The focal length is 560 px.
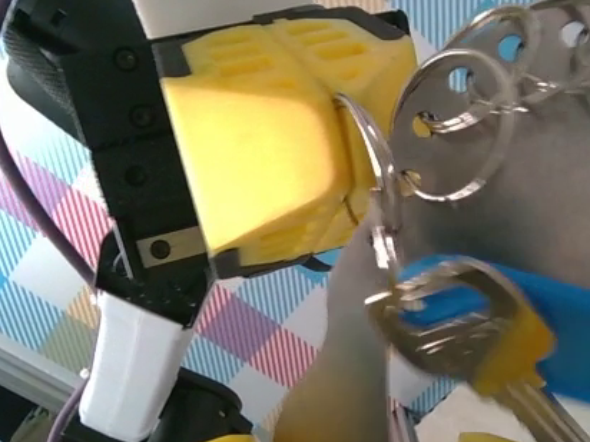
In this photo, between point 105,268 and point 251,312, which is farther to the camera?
point 251,312

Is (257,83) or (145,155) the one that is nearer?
(257,83)

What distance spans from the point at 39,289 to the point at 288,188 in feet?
2.695

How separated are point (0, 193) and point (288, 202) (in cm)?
78.3

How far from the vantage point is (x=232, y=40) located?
0.416ft

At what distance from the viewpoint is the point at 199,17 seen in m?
0.163

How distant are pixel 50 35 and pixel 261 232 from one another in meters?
0.161

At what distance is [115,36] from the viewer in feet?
0.734

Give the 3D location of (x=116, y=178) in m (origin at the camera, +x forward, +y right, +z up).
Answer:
(0.161, -0.049, 0.012)

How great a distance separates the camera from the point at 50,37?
0.221 meters

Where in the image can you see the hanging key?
(467, 335)

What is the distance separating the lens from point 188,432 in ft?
1.544

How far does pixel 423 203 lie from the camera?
9.2cm

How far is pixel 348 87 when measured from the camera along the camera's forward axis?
92mm

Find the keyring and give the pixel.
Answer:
(493, 120)

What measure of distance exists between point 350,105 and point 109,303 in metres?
0.253

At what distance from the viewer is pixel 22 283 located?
0.822 m

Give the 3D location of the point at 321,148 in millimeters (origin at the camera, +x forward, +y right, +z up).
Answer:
(89, 4, 11)

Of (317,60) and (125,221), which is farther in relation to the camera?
(125,221)
